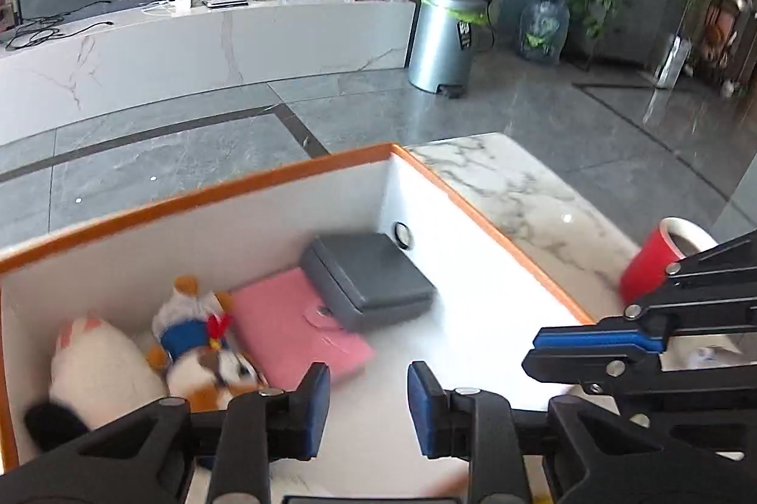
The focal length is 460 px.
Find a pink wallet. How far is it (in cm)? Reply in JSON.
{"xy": [297, 333], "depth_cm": 31.4}
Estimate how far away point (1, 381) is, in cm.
16.1
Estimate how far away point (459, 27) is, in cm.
149.1
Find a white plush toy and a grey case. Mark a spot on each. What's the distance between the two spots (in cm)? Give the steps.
White plush toy: pixel (96, 375), depth ≈ 20.4 cm
Grey case: pixel (370, 278), depth ≈ 32.4 cm
Gap in the image plane ≈ 15.3 cm
Depth gap = 32.4 - 20.4 = 12.0 cm
Straight-line distance = √(gap in the image plane² + depth gap²) = √(15.3² + 12.0²) = 19.4 cm
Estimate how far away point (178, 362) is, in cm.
24.3
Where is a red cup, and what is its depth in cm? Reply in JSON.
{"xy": [654, 266], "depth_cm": 36.3}
